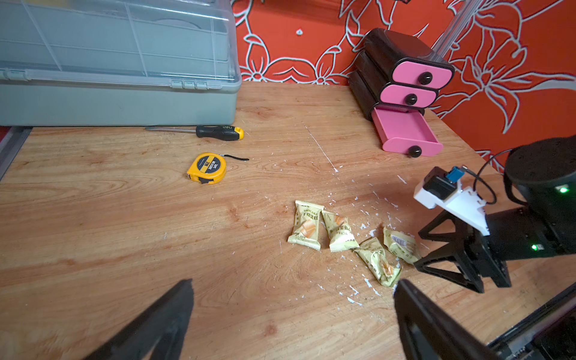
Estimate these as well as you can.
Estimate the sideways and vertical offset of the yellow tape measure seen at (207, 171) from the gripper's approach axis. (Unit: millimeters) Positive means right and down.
-149, 71
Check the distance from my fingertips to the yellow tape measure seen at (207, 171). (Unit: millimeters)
311
